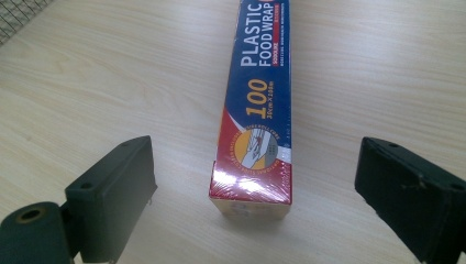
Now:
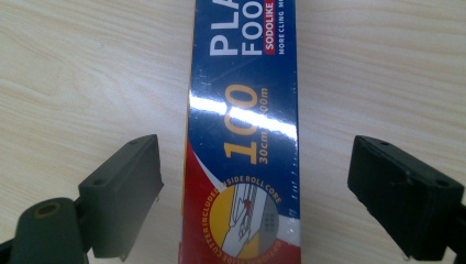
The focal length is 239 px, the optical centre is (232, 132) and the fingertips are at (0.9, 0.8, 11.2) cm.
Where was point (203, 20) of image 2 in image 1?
[238, 49]
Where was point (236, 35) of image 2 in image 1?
[256, 57]
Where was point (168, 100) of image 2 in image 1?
[206, 106]
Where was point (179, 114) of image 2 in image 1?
[213, 115]
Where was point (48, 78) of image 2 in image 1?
[127, 91]
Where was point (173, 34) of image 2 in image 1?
[214, 69]
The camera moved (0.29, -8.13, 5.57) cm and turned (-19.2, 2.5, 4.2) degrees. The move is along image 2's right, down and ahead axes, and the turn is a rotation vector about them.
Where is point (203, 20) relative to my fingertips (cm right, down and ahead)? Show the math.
Match in image 1: (238, 49)
Lens distortion: small
With the camera's turn undone = (238, 49) rotated by (19.2, -2.5, -4.2) degrees = (217, -57)
Disparity in y = -57 - 20 = -77 px
Pixels from centre = -57 - 132 = -189 px
Depth = (focal length * move down - pixels from centre * move ahead) / disparity = (239 * (-8.13) - (-189) * 5.57) / (-77) = (-1943.07 - (-1052.73)) / (-77) = -890.34 / (-77) = 11.6 cm
Right of the camera = (x - centre x) * depth / focal length = (203 - 232) * 11.6 / 239 = -1.4 cm
Down from the camera = (y - centre y) * depth / focal length = (20 - 132) * 11.6 / 239 = -5.4 cm
Offset = (right, down, depth) - fingertips = (-1.4, -5.4, 11.6) - (0.9, 0.8, 11.2) = (-2.3, -6.2, 0.4) cm
Is that point where the fingertips would close? no
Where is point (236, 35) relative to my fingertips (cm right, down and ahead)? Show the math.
Match in image 1: (256, 57)
Lens distortion: small
With the camera's turn undone = (256, 57) rotated by (19.2, -2.5, -4.2) degrees = (239, -47)
Disparity in y = -47 - 35 = -82 px
Pixels from centre = -47 - 132 = -179 px
Depth = (focal length * move down - pixels from centre * move ahead) / disparity = (239 * (-8.13) - (-179) * 5.57) / (-82) = (-1943.07 - (-997.03)) / (-82) = -946.04 / (-82) = 11.5 cm
Right of the camera = (x - centre x) * depth / focal length = (236 - 232) * 11.5 / 239 = 0.2 cm
Down from the camera = (y - centre y) * depth / focal length = (35 - 132) * 11.5 / 239 = -4.7 cm
Offset = (right, down, depth) - fingertips = (0.2, -4.7, 11.5) - (0.9, 0.8, 11.2) = (-0.7, -5.5, 0.3) cm
Is that point where the fingertips would close? no
